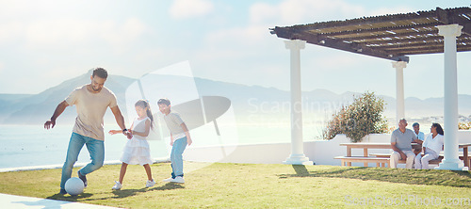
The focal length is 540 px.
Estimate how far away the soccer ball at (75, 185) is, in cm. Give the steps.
Edges: (64, 186), (84, 186)
Real span ≈ 28.5 cm
Apparent span = 84 − 64 = 20 px
Depth = focal length × real span / apparent span = 540 × 28.5 / 20 = 769.5 cm
